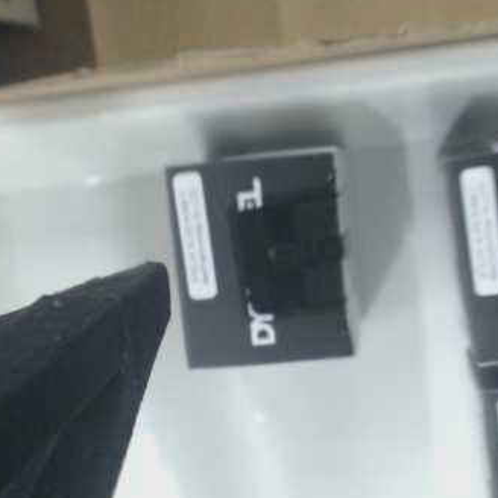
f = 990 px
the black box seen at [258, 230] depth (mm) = 267
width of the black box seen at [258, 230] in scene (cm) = 4.6
